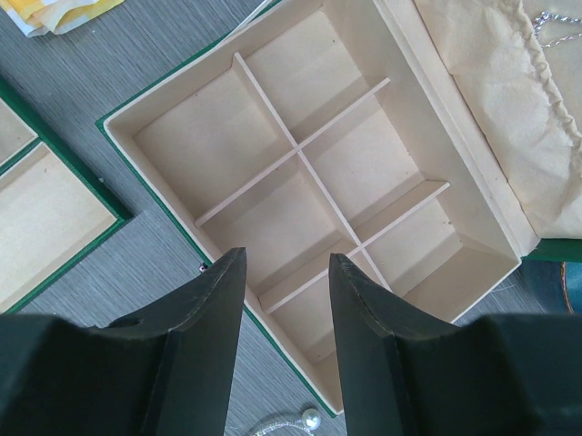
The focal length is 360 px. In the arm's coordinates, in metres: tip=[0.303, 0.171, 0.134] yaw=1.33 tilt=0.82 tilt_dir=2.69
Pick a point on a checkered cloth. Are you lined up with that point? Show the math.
Checkered cloth: at (37, 17)
Where the gripper would land if lowered straight down: (254, 231)
Error right in the image ≈ -0.129 m
Error up in the image ≈ 0.130 m
Image right, in the arm's axes = (cos(yaw), sin(yaw)) = (cos(1.33), sin(1.33)) = (0.238, 0.971)
Image up, in the arm's axes = (-sin(yaw), cos(yaw)) = (-0.971, 0.238)
Move = error right × image right + error up × image up = -0.129 × (0.238, 0.971) + 0.130 × (-0.971, 0.238) = (-0.157, -0.094) m
Goal = tip + move = (0.303, 0.171) + (-0.157, -0.094) = (0.146, 0.077) m
Length of the move = √((-0.157)² + (-0.094)²) = 0.183 m
Lined up (within 0.02 m)? 0.183 ≥ 0.02, so no
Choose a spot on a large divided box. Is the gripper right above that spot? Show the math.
Large divided box: at (342, 138)
Where the gripper would land if lowered straight down: (254, 231)
Error right in the image ≈ 0.065 m
Error up in the image ≈ 0.067 m
Image right, in the arm's axes = (cos(yaw), sin(yaw)) = (cos(1.33), sin(1.33)) = (0.238, 0.971)
Image up, in the arm's axes = (-sin(yaw), cos(yaw)) = (-0.971, 0.238)
Move = error right × image right + error up × image up = 0.065 × (0.238, 0.971) + 0.067 × (-0.971, 0.238) = (-0.050, 0.079) m
Goal = tip + move = (0.303, 0.171) + (-0.050, 0.079) = (0.253, 0.250) m
Length of the move = √((-0.050)² + 0.079²) = 0.093 m
Lined up (within 0.02 m)? 0.093 ≥ 0.02, so no
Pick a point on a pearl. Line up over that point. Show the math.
Pearl: at (312, 417)
Where the gripper would land if lowered straight down: (254, 231)
Error right in the image ≈ 0.047 m
Error up in the image ≈ -0.154 m
Image right, in the arm's axes = (cos(yaw), sin(yaw)) = (cos(1.33), sin(1.33)) = (0.238, 0.971)
Image up, in the arm's axes = (-sin(yaw), cos(yaw)) = (-0.971, 0.238)
Move = error right × image right + error up × image up = 0.047 × (0.238, 0.971) + (-0.154) × (-0.971, 0.238) = (0.161, 0.009) m
Goal = tip + move = (0.303, 0.171) + (0.161, 0.009) = (0.464, 0.180) m
Length of the move = √(0.161² + 0.009²) = 0.161 m
Lined up before moving (within 0.02 m)? 0.161 ≥ 0.02, so no
